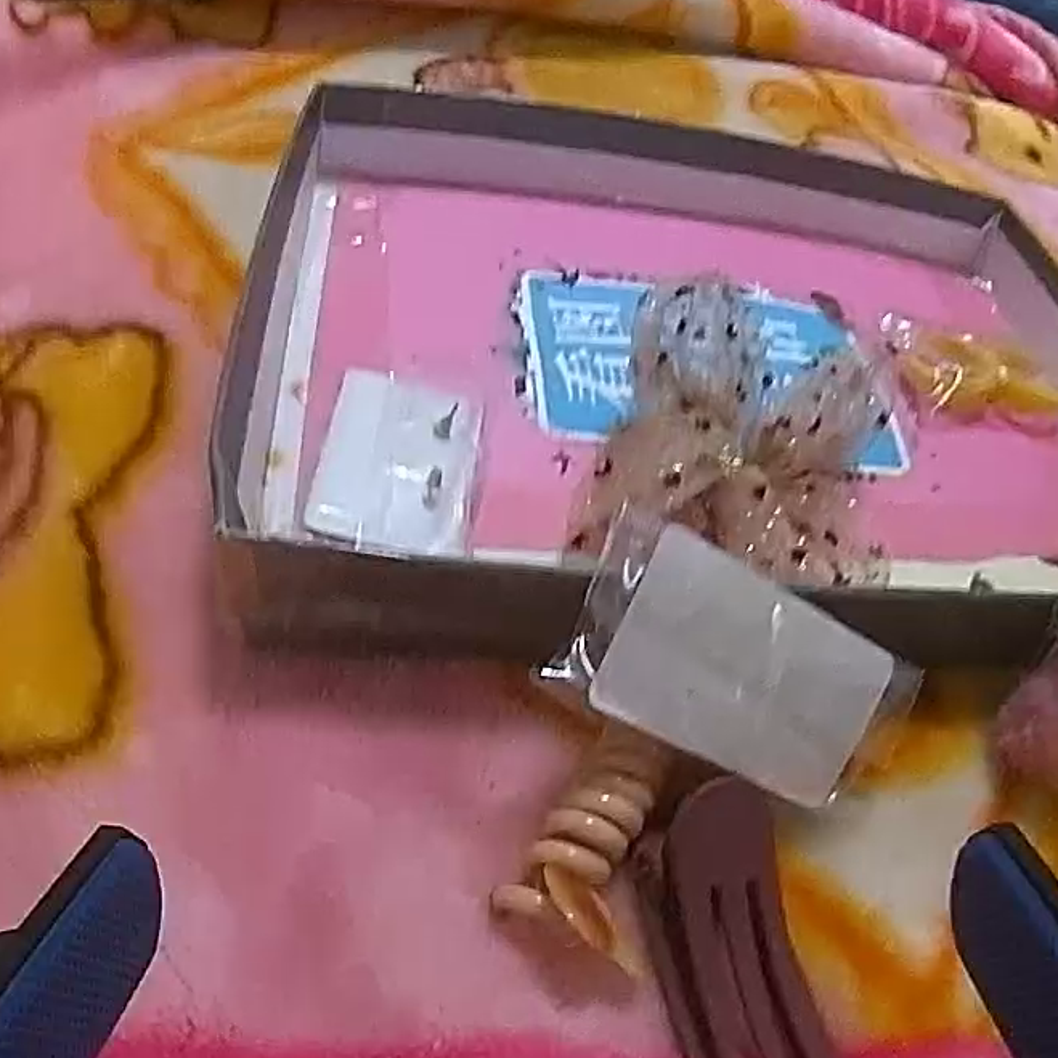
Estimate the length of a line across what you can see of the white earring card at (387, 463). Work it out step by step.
Real size ≈ 4.2 cm
Opposite edges: (318, 452), (475, 477)
Size in pixels = √((475 − 318)² + (477 − 452)²) = 159 px
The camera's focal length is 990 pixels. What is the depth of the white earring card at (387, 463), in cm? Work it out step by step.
Distance from the camera = focal length × real size ÷ size in pixels = 990 × 4.2 ÷ 159 = 26.2 cm
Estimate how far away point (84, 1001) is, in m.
0.090
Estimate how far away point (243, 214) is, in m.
0.330
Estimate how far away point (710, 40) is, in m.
0.493
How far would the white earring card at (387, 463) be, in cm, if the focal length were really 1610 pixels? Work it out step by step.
Distance from the camera = focal length × real size ÷ size in pixels = 1610 × 4.2 ÷ 159 = 42.5 cm
